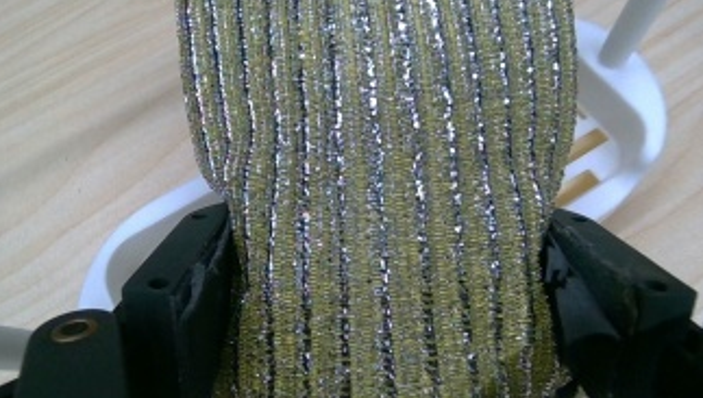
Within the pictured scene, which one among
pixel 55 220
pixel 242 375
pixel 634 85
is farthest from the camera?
pixel 55 220

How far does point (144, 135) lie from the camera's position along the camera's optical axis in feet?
0.548

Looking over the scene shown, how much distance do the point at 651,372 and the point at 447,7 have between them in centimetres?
6.5

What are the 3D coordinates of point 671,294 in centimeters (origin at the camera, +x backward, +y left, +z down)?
(-6.3, -4.3, 1.3)

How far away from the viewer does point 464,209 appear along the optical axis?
0.080 m

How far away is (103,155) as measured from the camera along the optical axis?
0.165 m

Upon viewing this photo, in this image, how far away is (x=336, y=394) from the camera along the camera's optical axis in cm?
7.5

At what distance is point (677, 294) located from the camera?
63 millimetres

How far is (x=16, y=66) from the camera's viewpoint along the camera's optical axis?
18.3 centimetres

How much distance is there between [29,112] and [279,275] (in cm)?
15.2

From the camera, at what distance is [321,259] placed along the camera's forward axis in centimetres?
7.9

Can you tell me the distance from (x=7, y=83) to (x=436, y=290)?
0.621ft

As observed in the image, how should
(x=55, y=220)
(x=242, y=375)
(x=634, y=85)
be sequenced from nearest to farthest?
1. (x=242, y=375)
2. (x=634, y=85)
3. (x=55, y=220)

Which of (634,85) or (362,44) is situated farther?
(634,85)

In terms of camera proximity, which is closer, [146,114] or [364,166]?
[364,166]

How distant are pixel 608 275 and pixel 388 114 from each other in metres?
0.042

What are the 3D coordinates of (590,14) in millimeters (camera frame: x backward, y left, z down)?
(-170, -85, -66)

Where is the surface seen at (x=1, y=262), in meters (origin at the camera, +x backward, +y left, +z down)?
(-0.154, 0.117, 0.021)

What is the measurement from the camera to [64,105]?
6.88 inches

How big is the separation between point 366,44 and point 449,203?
30 millimetres

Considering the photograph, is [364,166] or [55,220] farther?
[55,220]

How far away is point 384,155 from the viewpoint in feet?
0.261

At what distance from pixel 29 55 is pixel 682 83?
23.8 cm
